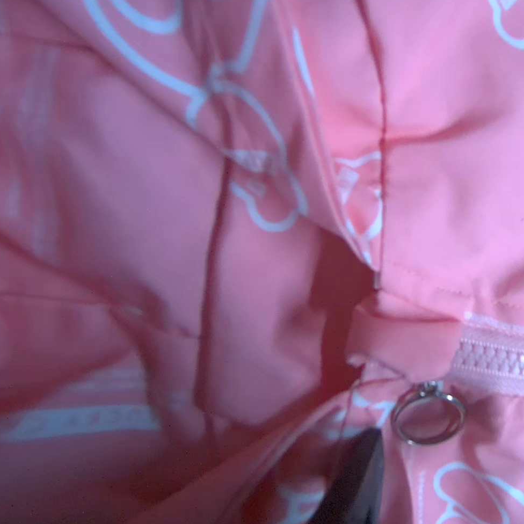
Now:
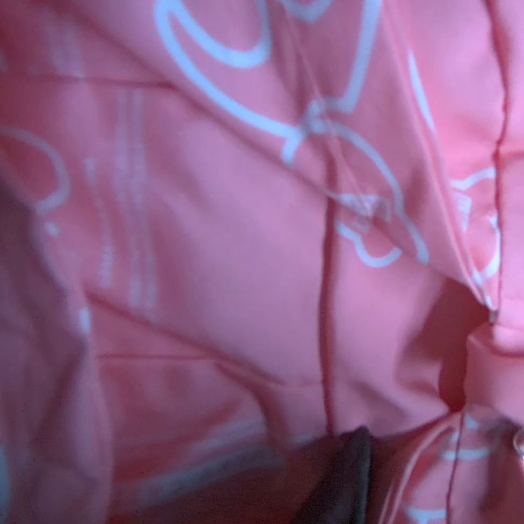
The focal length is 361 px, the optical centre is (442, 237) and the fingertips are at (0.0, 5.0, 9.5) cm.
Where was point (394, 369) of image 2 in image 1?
[273, 332]
